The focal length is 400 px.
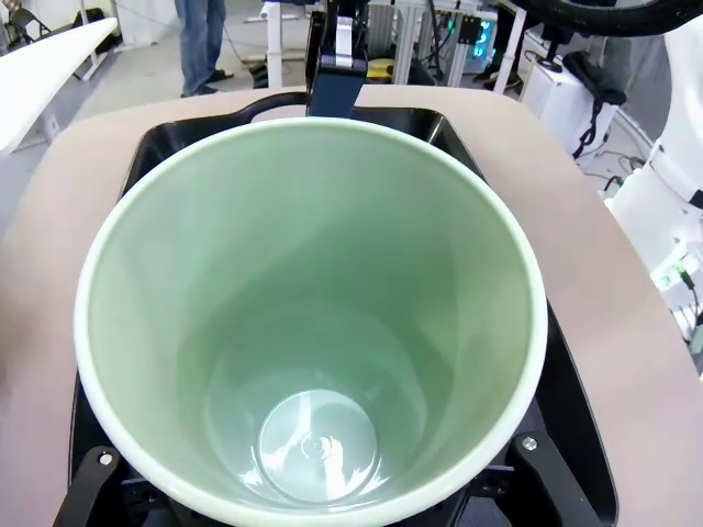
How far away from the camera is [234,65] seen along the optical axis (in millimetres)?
2371

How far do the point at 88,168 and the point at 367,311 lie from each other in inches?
13.62

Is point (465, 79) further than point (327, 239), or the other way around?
point (465, 79)

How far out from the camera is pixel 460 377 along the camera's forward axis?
0.115 m

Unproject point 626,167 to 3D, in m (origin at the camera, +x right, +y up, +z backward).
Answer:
(1.783, 0.660, -2.007)

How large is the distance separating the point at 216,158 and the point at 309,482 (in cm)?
13.4

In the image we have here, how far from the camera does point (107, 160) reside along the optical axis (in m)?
0.343

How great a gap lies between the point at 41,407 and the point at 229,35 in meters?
3.305

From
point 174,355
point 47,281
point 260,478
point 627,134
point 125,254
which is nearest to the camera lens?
point 125,254

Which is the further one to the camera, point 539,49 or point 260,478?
point 539,49

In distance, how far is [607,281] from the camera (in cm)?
28.7

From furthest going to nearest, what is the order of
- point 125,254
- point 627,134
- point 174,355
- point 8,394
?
1. point 627,134
2. point 8,394
3. point 174,355
4. point 125,254

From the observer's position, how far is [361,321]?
15.6cm

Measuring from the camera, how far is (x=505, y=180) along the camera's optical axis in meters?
0.353

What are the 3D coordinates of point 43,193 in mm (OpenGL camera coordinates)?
(-299, 78, -313)

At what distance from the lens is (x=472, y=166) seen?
1.023 ft

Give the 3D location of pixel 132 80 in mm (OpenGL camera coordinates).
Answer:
(-1461, 1325, -2270)

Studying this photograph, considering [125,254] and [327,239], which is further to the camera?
[327,239]

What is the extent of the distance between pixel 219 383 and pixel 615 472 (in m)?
0.245

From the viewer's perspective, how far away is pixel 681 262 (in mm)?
430

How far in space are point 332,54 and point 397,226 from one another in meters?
0.119

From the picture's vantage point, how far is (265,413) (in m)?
0.169

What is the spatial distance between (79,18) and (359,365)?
3665 millimetres
